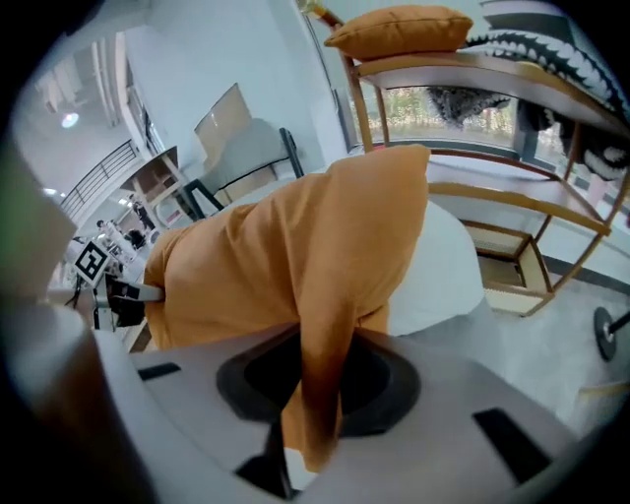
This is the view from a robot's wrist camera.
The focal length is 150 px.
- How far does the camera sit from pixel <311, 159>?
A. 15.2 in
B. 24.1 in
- B. 24.1 in
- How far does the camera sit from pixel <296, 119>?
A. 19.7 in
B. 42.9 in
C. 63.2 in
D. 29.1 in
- A. 19.7 in
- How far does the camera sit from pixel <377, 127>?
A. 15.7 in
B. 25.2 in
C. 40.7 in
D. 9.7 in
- B. 25.2 in
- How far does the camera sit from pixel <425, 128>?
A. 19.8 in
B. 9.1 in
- A. 19.8 in
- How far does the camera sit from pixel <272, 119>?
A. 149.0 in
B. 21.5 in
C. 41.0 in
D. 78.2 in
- B. 21.5 in
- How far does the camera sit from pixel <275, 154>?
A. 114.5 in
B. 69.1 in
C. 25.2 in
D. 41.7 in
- C. 25.2 in
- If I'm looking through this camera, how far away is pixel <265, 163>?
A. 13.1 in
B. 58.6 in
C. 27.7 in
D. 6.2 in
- C. 27.7 in
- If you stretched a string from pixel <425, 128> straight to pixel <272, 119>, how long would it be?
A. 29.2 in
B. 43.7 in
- A. 29.2 in
